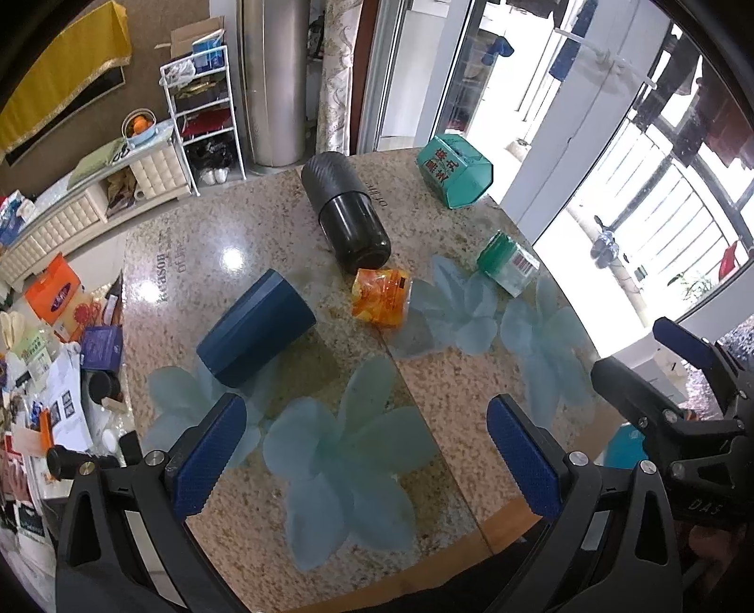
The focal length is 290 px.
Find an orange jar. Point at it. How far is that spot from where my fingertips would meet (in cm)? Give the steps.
Where the fingertips would meet: pixel (370, 388), depth ≈ 13.1 cm
Orange jar: pixel (382, 295), depth ≈ 28.9 cm
Ahead = object depth − fingertip depth = 28.9 − 13.1 = 15.8 cm
Right of the fingertips ≈ 1.1 cm
Down from the fingertips ≈ -5.2 cm
Total distance = √(ahead² + right² + down²) = √(15.8² + 1.1² + (-5.2)²) = 16.7 cm
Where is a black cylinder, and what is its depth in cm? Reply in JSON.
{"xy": [344, 212], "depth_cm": 32.5}
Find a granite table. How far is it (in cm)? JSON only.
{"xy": [264, 227], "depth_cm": 38.5}
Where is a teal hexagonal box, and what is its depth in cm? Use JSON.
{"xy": [455, 170], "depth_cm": 38.0}
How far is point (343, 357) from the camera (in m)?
0.32
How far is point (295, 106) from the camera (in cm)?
121.1
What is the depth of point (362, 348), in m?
0.33
